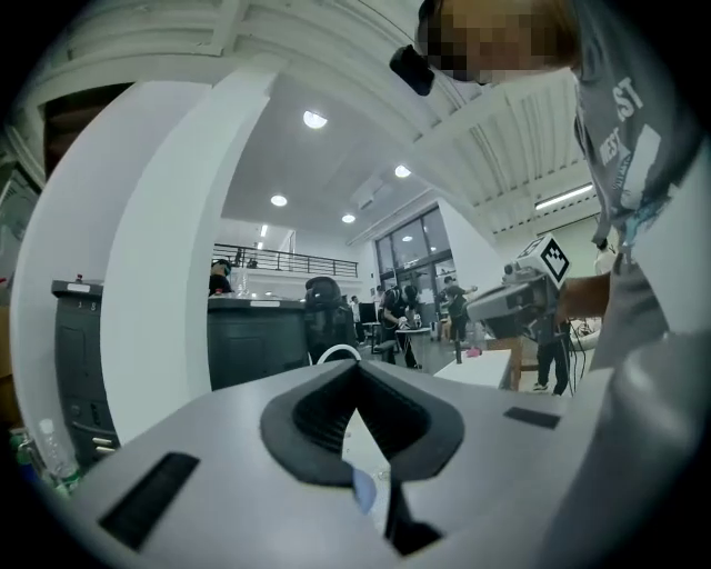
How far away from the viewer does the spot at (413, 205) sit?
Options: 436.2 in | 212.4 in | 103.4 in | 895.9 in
212.4 in
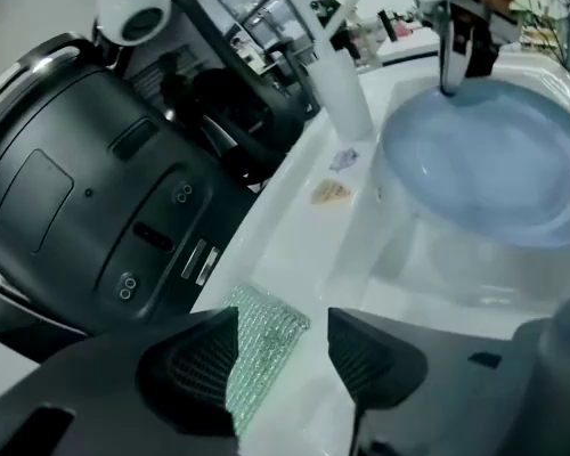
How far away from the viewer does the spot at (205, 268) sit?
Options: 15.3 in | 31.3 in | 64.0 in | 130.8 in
15.3 in
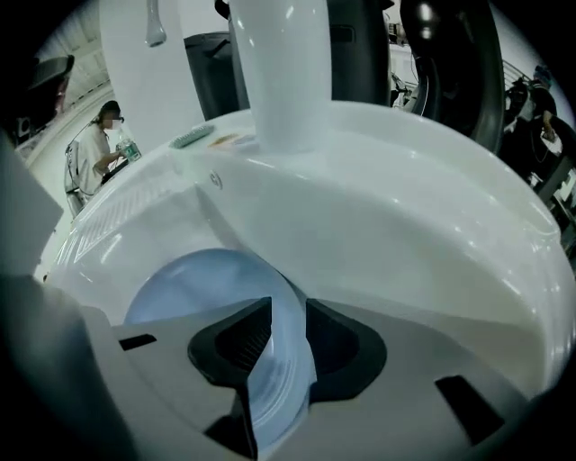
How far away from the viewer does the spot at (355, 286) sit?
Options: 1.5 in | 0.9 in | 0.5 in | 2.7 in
2.7 in
